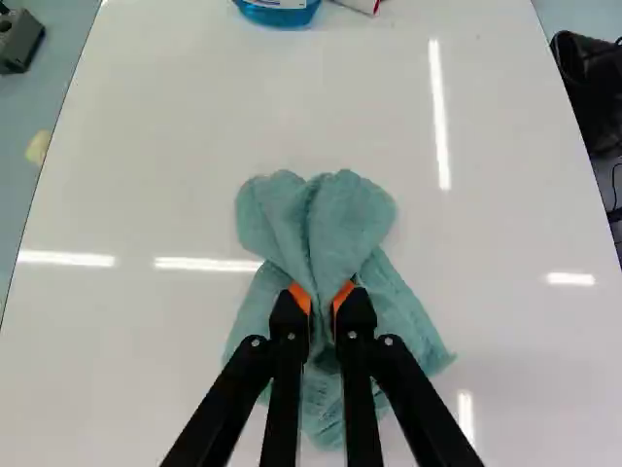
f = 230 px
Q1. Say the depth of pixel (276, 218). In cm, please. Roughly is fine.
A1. The camera is 19cm from pixel (276, 218).

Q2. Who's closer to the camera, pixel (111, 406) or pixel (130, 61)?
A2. It looks like pixel (111, 406) is nearer.

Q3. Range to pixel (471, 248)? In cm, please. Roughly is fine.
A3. Its depth is about 22cm.

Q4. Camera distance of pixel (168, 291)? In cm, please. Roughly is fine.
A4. Roughly 21cm from the viewpoint.

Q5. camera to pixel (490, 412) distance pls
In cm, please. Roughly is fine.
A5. Pixel (490, 412) sits about 19cm away.

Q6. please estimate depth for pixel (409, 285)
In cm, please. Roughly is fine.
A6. Pixel (409, 285) sits about 21cm away.

